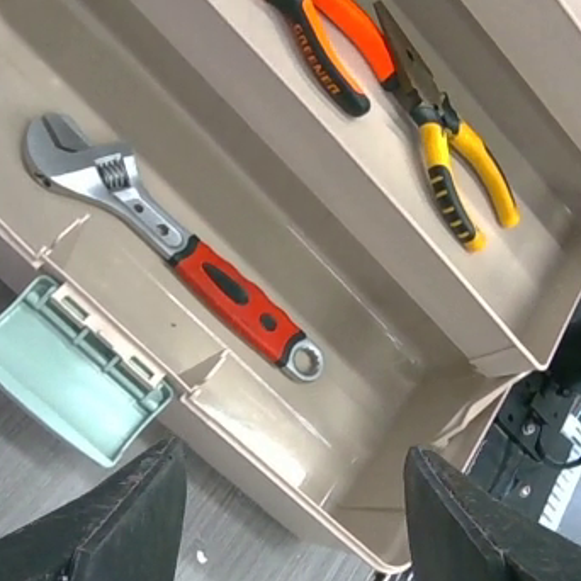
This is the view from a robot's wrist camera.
Is the pliers near 293,2 beyond where the jaws end up after a 73 cm advance along their pointing direction?
A: Yes
B: No
Answer:
B
Is the pliers near 293,2 left or right of the gripper, and by how much?
Answer:
left: 0.5 cm
